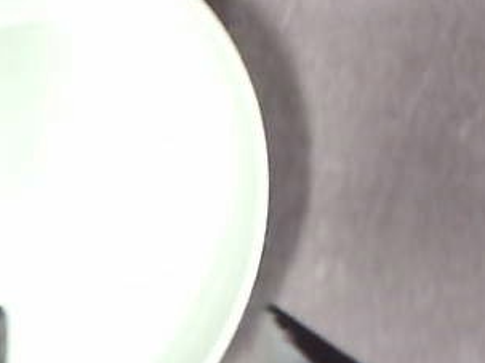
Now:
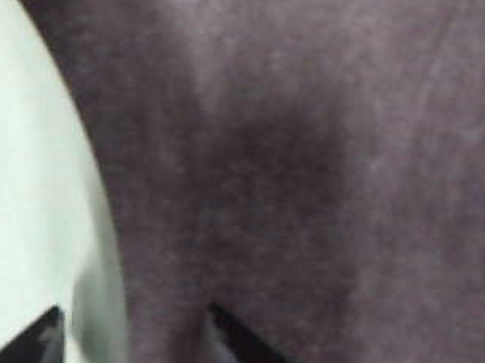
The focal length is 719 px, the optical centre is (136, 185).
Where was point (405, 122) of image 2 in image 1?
[411, 104]
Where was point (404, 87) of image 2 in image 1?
[410, 86]
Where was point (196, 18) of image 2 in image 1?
[300, 52]
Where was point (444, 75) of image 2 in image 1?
[430, 81]
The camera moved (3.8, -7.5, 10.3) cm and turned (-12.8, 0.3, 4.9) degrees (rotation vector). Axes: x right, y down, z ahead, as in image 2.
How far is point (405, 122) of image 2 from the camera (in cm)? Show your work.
Same point in image 1: (411, 104)
Lens distortion: small
With the camera's turn undone = (411, 104) rotated by (12.8, -0.3, -4.9) degrees = (407, -90)
Disparity in y = -90 - 122 = -212 px
Pixels from centre = -90 - 185 = -275 px
Depth = (focal length * move down - pixels from centre * move ahead) / disparity = (719 * (-7.5) - (-275) * 10.3) / (-212) = (-5392.5 - (-2832.5)) / (-212) = -2560 / (-212) = 12.1 cm
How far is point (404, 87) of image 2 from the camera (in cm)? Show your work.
Same point in image 1: (410, 86)
Lens distortion: small
With the camera's turn undone = (410, 86) rotated by (12.8, -0.3, -4.9) degrees = (405, -110)
Disparity in y = -110 - 87 = -197 px
Pixels from centre = -110 - 185 = -295 px
Depth = (focal length * move down - pixels from centre * move ahead) / disparity = (719 * (-7.5) - (-295) * 10.3) / (-197) = (-5392.5 - (-3038.5)) / (-197) = -2354 / (-197) = 11.9 cm
